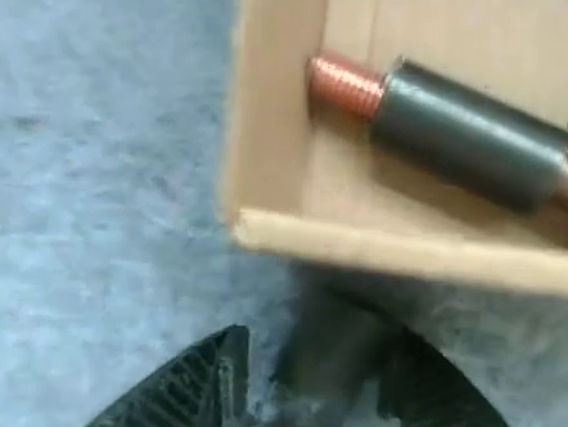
the sleeved copper bolt at pixel (x=470, y=143) depth (cm):
10.6
distance from camera to the dark cylindrical sleeve at pixel (x=311, y=389) (cm):
11.1
camera depth of the spot at pixel (x=120, y=389) (cm):
12.9
the open brown cardboard box at pixel (x=282, y=90) distance from viewpoint (cm):
10.1
the spot at pixel (x=138, y=359) depth (from camera) (cm):
12.9
depth reading for the spot at pixel (x=440, y=288) (cm):
11.7
the sleeved copper bolt at pixel (x=470, y=143) / the open brown cardboard box at pixel (x=282, y=90) distance (cm):
3.6
the spot at pixel (x=423, y=353) camera distance (cm):
11.1
